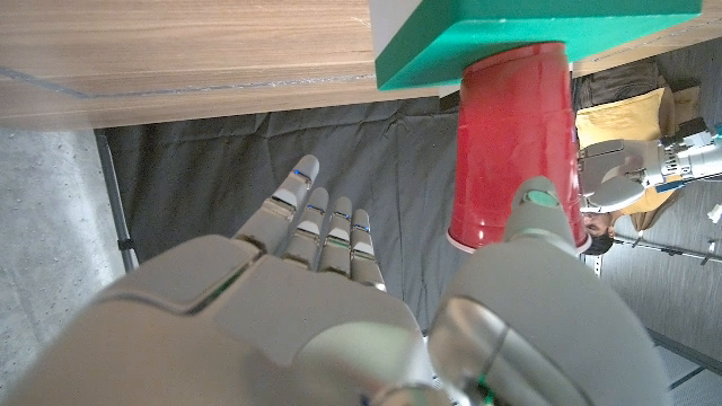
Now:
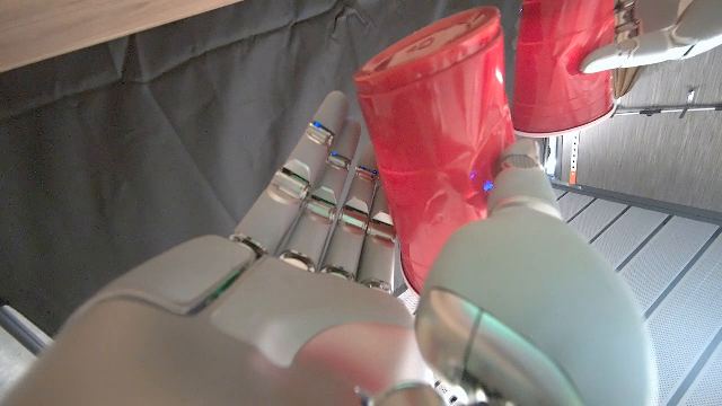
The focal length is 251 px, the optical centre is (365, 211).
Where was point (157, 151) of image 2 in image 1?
[257, 178]
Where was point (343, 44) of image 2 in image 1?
[391, 140]
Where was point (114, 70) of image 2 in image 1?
[253, 128]
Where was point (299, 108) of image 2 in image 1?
[351, 173]
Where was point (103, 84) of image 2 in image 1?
[244, 134]
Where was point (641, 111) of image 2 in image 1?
[662, 248]
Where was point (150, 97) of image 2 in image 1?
[266, 146]
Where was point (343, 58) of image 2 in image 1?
[389, 148]
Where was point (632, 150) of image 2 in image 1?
[656, 285]
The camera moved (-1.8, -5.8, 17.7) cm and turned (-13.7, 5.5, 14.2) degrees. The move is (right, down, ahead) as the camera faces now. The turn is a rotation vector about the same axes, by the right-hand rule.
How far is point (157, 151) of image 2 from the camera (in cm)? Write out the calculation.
Same point in image 1: (257, 178)
Lens distortion: small
Without the rotation = (257, 178) rotated by (13.7, -5.5, -14.2) degrees = (208, 145)
Parallax in x = 208 - 157 = 51 px
Pixels from centre = 208 - 365 = -157 px
Depth = (focal length * move right - pixels from centre * move ahead) / parallax = (251 * (-1.8) - (-157) * 17.7) / 51 = (-451.8 - (-2778.9)) / 51 = 2327.1 / 51 = 45.6 cm
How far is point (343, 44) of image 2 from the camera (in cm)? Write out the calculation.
Same point in image 1: (391, 140)
Lens distortion: small, but non-square pixels can throw off triangulation
Estimated depth ≈ 55.3 cm
